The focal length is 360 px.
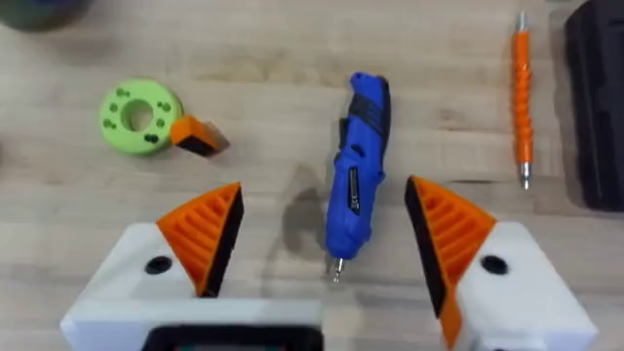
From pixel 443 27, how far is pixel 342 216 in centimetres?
26.7

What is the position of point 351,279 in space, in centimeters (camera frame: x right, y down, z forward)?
(4.0, 12.3, 40.2)

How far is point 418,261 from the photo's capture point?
0.403m

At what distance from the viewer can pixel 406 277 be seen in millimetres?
402

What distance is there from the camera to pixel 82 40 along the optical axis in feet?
1.430

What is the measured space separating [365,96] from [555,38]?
25.6 centimetres

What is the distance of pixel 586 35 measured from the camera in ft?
1.282

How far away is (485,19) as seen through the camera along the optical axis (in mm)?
438

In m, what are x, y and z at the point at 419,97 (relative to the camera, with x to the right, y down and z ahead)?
(0.123, -0.087, 0.424)

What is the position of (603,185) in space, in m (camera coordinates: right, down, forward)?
(0.298, 0.016, 0.370)

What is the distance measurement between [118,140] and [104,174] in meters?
0.048

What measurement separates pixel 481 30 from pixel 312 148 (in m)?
0.253

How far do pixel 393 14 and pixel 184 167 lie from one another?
31.3 cm

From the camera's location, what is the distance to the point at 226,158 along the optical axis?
41.6 cm

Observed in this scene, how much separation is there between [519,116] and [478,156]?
65 mm

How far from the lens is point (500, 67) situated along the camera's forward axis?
42.9 centimetres

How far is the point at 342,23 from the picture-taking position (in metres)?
0.438

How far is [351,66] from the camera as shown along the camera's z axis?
430 millimetres
